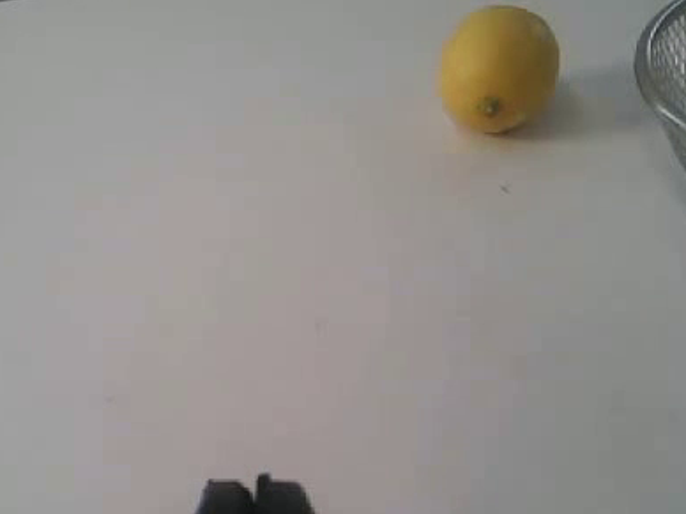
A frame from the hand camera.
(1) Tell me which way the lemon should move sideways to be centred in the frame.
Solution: Left
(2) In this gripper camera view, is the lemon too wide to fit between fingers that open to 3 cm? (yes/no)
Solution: Yes
